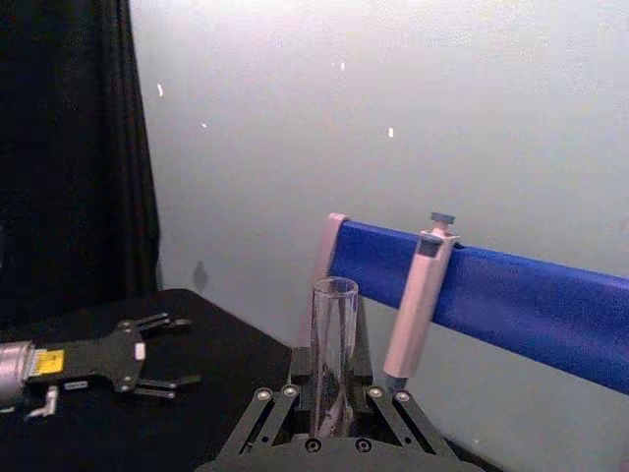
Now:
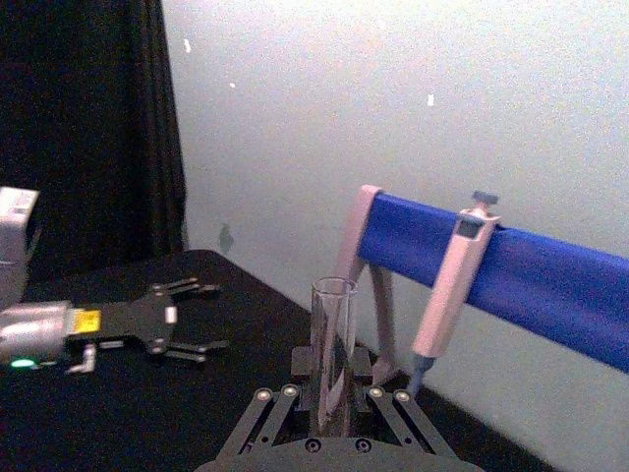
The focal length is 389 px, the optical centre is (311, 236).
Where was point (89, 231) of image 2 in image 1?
[57, 272]
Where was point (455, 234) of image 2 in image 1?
[417, 254]
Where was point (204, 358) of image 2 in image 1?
[175, 394]
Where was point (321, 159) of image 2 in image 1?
[292, 193]
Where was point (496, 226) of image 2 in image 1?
[455, 245]
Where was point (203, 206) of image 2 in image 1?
[176, 244]
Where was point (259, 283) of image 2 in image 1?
[233, 319]
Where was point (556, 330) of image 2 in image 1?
[514, 340]
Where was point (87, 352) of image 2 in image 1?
[50, 394]
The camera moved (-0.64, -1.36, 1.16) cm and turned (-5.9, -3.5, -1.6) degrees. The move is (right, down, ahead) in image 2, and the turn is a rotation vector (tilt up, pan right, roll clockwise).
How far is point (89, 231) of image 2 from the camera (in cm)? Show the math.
Match in image 1: (57, 272)
Lens distortion: small
Corrected for the turn = (57, 272) rotated by (5.9, 3.5, 1.6) degrees = (90, 225)
Parallax in y = 225 - 231 = -6 px, too small to triangulate
Depth: about 90.2 cm
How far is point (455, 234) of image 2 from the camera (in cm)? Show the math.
Match in image 1: (417, 254)
Lens distortion: small
Corrected for the turn = (417, 254) rotated by (5.9, 3.5, 1.6) degrees = (443, 217)
Parallax in y = 217 - 234 = -17 px
Pixels from centre = 217 - 236 = -19 px
Depth = (focal length * move down - pixels from centre * move ahead) / parallax = (389 * (-1.36) - (-19) * 1.16) / (-17) = (-529.04 - (-22.04)) / (-17) = -507 / (-17) = 29.8 cm
